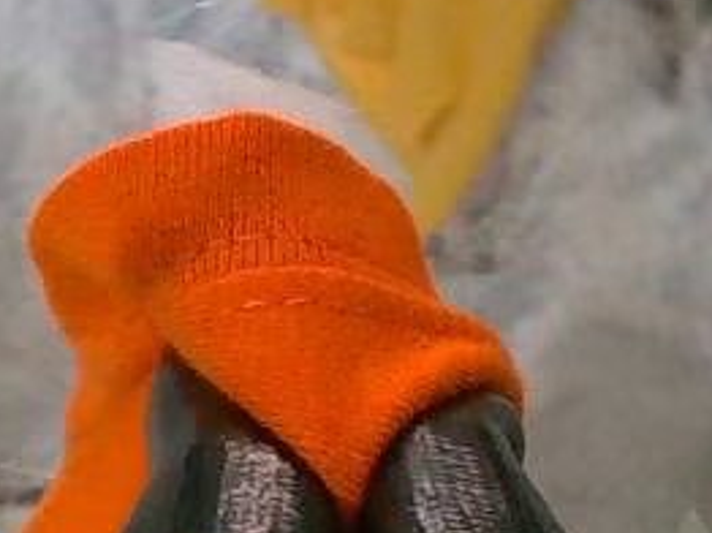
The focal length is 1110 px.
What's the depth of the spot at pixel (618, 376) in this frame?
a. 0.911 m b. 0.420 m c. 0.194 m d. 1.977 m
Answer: a.
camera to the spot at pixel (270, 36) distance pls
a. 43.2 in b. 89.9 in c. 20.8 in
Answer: a.
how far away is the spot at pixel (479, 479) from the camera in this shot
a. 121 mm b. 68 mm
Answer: b.
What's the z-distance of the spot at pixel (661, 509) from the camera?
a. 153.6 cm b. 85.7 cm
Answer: b.
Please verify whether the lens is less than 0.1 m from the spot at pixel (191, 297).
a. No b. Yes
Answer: b.
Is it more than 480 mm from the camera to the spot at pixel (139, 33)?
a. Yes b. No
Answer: a.
